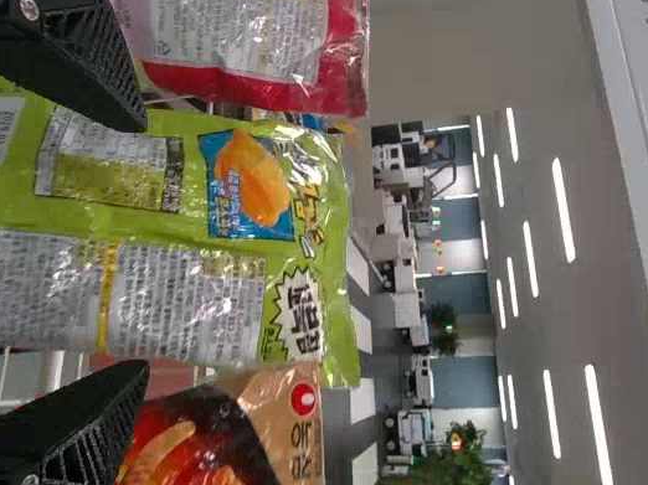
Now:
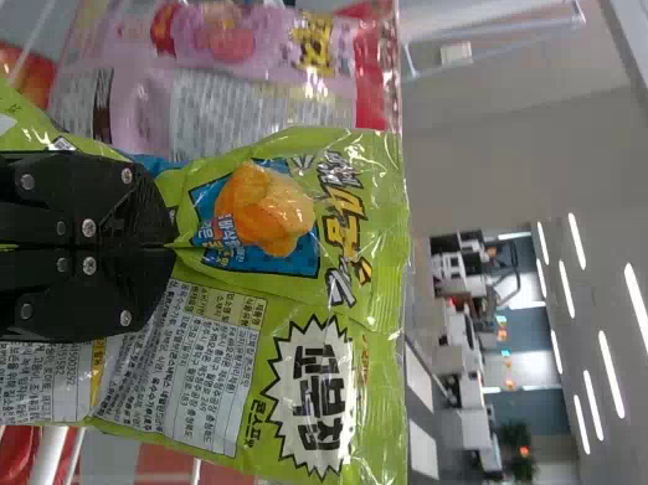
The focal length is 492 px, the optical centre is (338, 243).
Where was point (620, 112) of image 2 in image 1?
[565, 5]
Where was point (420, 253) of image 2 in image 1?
[361, 143]
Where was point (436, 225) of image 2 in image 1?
[380, 115]
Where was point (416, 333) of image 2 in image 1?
[355, 223]
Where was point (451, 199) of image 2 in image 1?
[395, 89]
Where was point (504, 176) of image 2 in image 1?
[449, 68]
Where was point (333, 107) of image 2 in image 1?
[306, 3]
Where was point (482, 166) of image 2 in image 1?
[428, 56]
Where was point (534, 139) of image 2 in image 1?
[481, 30]
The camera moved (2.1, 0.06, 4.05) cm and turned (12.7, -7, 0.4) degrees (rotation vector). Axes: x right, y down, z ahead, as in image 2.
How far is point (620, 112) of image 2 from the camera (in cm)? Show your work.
Same point in image 1: (565, 5)
Lens distortion: small
Without the rotation = (565, 5) rotated by (-12.7, 7, -0.4) degrees = (619, 116)
Parallax in y = 116 - 112 = 4 px, too small to triangulate
Depth ≈ 176.7 cm
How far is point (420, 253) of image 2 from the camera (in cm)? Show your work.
Same point in image 1: (361, 143)
Lens distortion: small
Without the rotation = (361, 143) rotated by (-12.7, 7, -0.4) degrees = (421, 253)
Parallax in x = 421 - 420 = 1 px, too small to triangulate
Depth ≈ 656.2 cm
